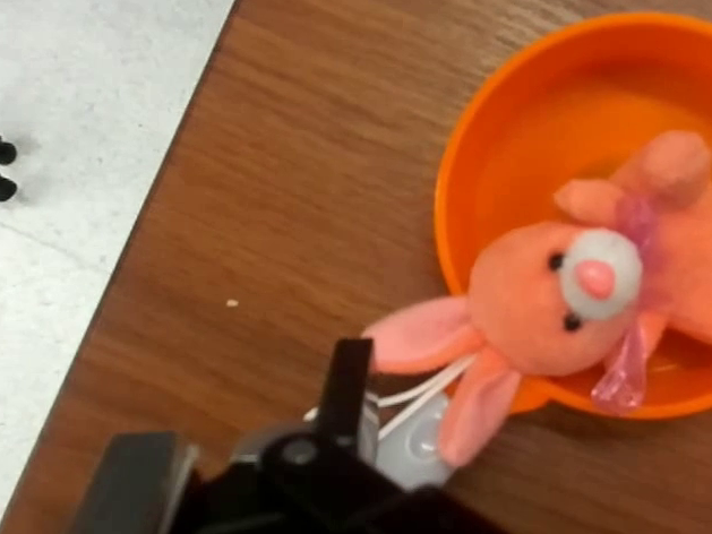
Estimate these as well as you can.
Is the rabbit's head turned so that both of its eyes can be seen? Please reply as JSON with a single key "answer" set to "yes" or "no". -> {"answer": "yes"}
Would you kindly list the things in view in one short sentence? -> There is a plush toy, an orange bowl, a grey object, a brown wood-grain surface, a pale speckled surface and a dark gripper.
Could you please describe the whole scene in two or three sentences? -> A plush rabbit with a white muzzle and a shiny ribbon at its neck lies partly in an orange bowl on a brown wood-grain surface. Dark gripper parts reach in from the bottom edge, near a grey object by the rabbit's ears. A pale speckled surface fills the left side of the photo.
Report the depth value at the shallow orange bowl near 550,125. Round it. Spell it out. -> twenty-one centimetres
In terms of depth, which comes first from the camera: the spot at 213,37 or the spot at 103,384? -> the spot at 103,384
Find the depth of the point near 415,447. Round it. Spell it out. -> eighteen centimetres
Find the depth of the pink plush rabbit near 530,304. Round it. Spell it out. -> seventeen centimetres
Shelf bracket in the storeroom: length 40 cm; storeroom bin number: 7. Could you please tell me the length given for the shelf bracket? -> 40 cm
